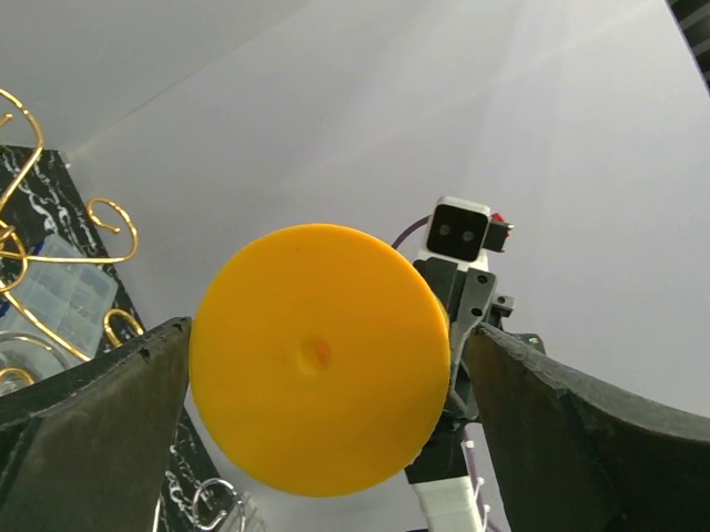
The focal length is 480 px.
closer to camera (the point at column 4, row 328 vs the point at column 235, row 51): the point at column 4, row 328
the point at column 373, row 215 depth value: 79.0cm
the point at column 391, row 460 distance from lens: 13.0cm
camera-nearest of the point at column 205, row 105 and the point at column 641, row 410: the point at column 641, row 410
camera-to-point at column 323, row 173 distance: 80.0cm
